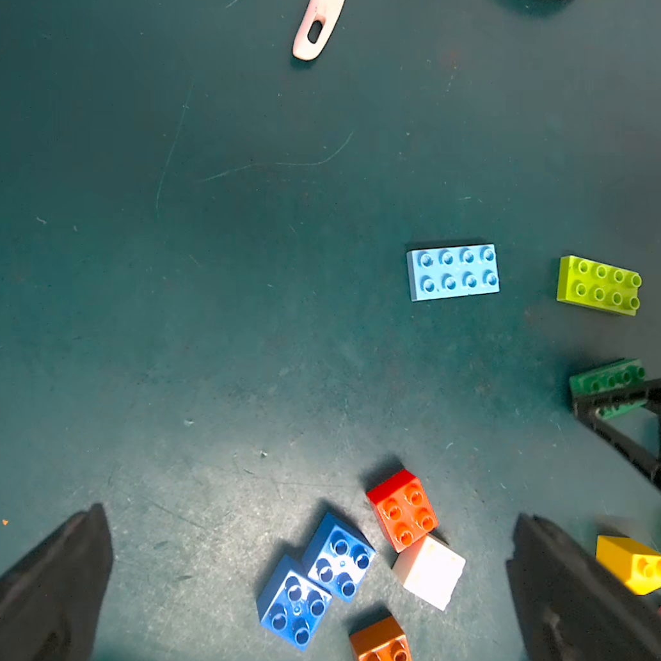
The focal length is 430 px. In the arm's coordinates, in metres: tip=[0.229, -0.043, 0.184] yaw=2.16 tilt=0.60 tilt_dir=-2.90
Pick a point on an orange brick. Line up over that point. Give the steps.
Orange brick: pixel (379, 644)
Going straight down, the gripper lands at: (248, 415)
Offset right in the picture ~ 0.079 m
Offset up in the picture ~ -0.129 m
Picture right, in the arm's axes = (cos(yaw), sin(yaw)) = (cos(2.16), sin(2.16)) = (-0.556, 0.831)
Picture up, in the arm's axes = (-sin(yaw), cos(yaw)) = (-0.831, -0.556)
Move = offset right * picture right + offset up * picture up = 0.079 * (-0.556, 0.831) + (-0.129) * (-0.831, -0.556) = (0.063, 0.137) m
Target = tip + move = (0.229, -0.043) + (0.063, 0.137) = (0.292, 0.094) m
Length of the move = sqrt(0.063**2 + 0.137**2) = 0.151 m
Lined up already (within 0.02 m)? 0.151 >= 0.02, so no
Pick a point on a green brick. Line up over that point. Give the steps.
Green brick: pixel (593, 285)
Going straight down, the gripper lands at: (248, 415)
Offset right in the picture ~ 0.247 m
Offset up in the picture ~ 0.078 m
Picture right, in the arm's axes = (cos(yaw), sin(yaw)) = (cos(2.16), sin(2.16)) = (-0.556, 0.831)
Picture up, in the arm's axes = (-sin(yaw), cos(yaw)) = (-0.831, -0.556)
Move = offset right * picture right + offset up * picture up = 0.247 * (-0.556, 0.831) + 0.078 * (-0.831, -0.556) = (-0.202, 0.162) m
Target = tip + move = (0.229, -0.043) + (-0.202, 0.162) = (0.027, 0.119) m
Length of the move = sqrt((-0.202)**2 + 0.162**2) = 0.259 m
Lined up already (within 0.02 m)? 0.259 >= 0.02, so no
